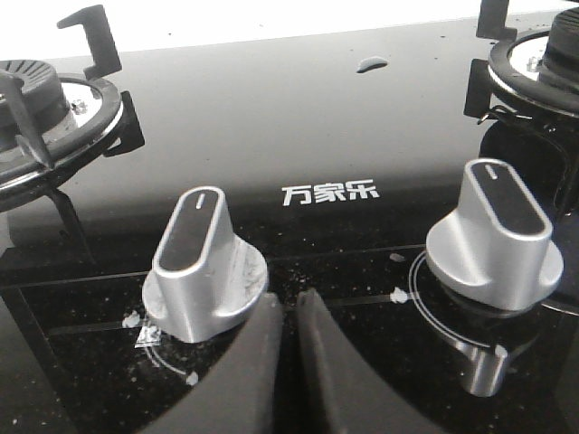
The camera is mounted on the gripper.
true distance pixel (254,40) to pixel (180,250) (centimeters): 38.5
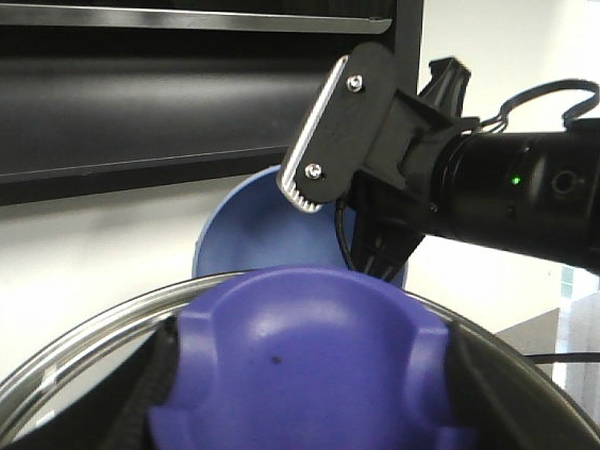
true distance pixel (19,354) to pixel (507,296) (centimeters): 63.0
